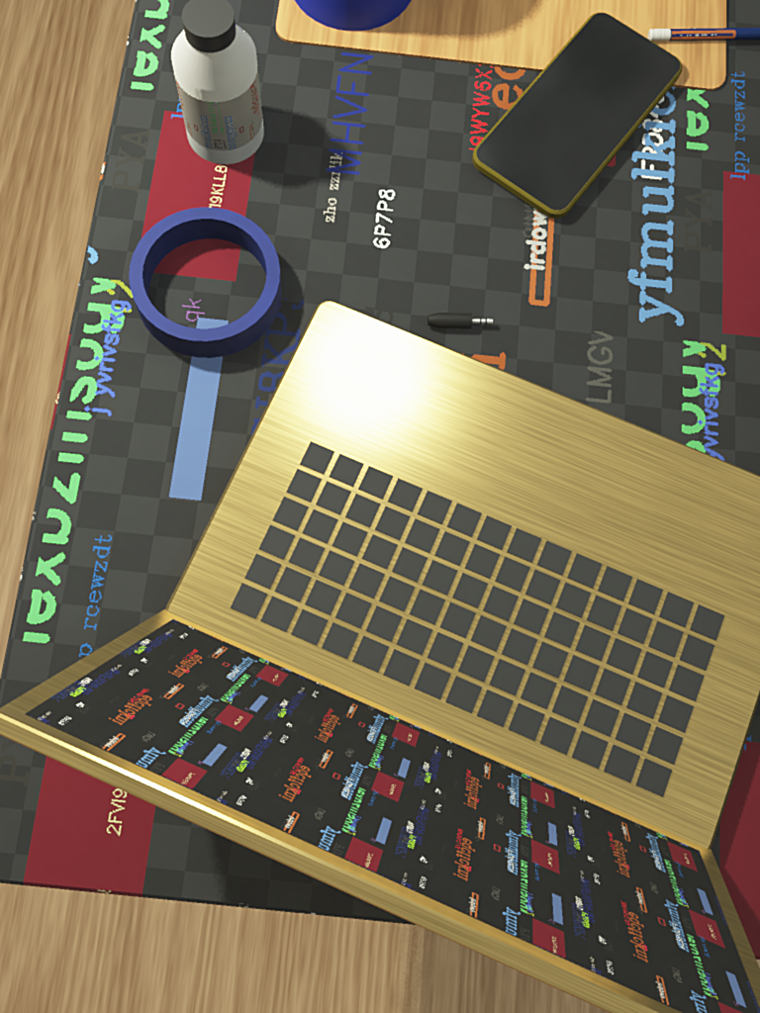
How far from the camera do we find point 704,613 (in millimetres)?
636

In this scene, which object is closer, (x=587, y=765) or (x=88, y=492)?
(x=587, y=765)

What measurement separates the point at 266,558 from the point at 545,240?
281mm

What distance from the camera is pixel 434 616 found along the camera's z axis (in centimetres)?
62.9

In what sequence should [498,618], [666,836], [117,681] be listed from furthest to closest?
[498,618] → [666,836] → [117,681]

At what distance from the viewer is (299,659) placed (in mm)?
620

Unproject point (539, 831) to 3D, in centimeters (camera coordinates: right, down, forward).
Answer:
(7.7, 15.6, 52.6)

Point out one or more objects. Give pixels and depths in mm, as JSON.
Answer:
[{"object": "plug", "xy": [455, 321], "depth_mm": 689}]

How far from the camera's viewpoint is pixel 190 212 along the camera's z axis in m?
0.687

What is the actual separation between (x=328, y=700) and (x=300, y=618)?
59mm

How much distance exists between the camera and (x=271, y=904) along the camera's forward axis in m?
0.593

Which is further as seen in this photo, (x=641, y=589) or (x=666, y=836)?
(x=641, y=589)

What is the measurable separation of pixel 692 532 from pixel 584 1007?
0.929 metres

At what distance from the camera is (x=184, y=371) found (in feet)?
2.236

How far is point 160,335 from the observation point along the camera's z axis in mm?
673

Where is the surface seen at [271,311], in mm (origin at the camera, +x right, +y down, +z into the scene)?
(-67, -121, 679)

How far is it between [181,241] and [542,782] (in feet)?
1.311

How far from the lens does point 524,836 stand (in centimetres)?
51.3
